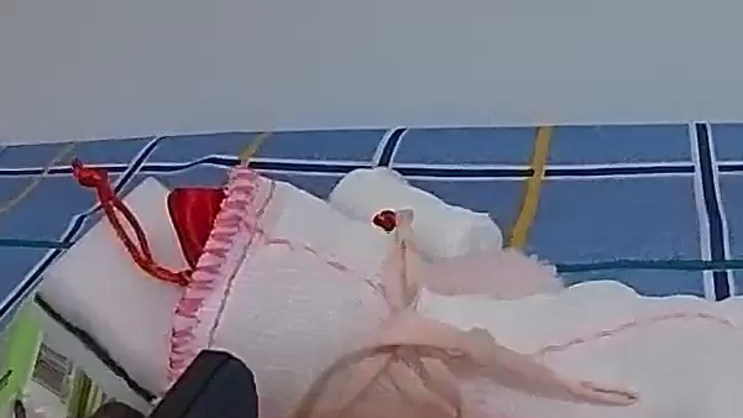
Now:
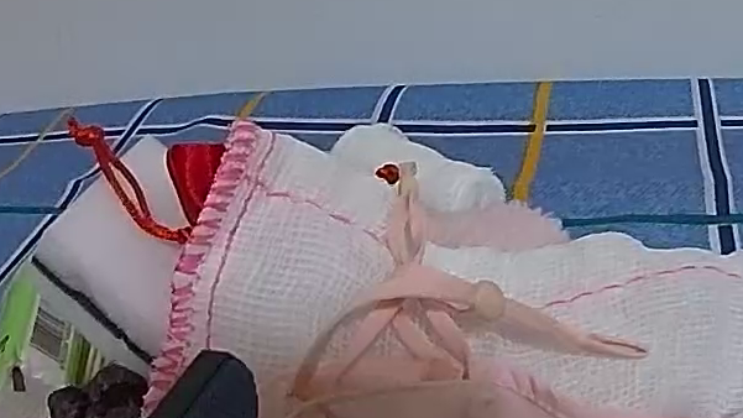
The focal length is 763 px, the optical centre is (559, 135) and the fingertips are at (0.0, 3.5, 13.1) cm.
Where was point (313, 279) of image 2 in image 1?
[310, 325]
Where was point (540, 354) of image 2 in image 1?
[533, 400]
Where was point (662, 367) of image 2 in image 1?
[652, 414]
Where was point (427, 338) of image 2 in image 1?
[421, 383]
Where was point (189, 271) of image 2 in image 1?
[189, 315]
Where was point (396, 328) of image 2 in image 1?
[391, 373]
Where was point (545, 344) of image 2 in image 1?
[538, 391]
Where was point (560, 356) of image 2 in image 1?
[552, 403]
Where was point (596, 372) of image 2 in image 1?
out of view
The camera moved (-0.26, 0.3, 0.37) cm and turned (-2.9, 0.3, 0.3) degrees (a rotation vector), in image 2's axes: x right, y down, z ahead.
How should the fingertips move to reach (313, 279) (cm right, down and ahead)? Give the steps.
Same point in image 1: (310, 325)
Lens distortion: too large to triangulate
Estimated depth ≈ 16.8 cm
Right of the camera ≈ -5.7 cm
Down from the camera ≈ 3.3 cm
Offset = (right, down, depth) − fingertips = (-5.7, 3.3, 16.8) − (0.0, 3.5, 13.1) = (-5.7, -0.2, 3.7) cm
Between the fingers? no
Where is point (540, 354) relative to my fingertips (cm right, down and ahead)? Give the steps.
Same point in image 1: (533, 400)
Lens distortion: small
With the camera's turn undone = (533, 400) rotated by (2.9, -0.3, -0.3) degrees = (531, 358)
Shift in x = 531 − 540 = -9 px, too small to triangulate
Estimated depth ≈ 18.4 cm
Right of the camera = (x − centre x) × depth ÷ focal length = (540 − 559) × 18.4 ÷ 763 = -0.5 cm
Down from the camera = (y − centre y) × depth ÷ focal length = (354 − 135) × 18.4 ÷ 763 = 5.3 cm
Offset = (right, down, depth) − fingertips = (-0.5, 5.3, 18.4) − (0.0, 3.5, 13.1) = (-0.5, 1.8, 5.3) cm
Between the fingers? no
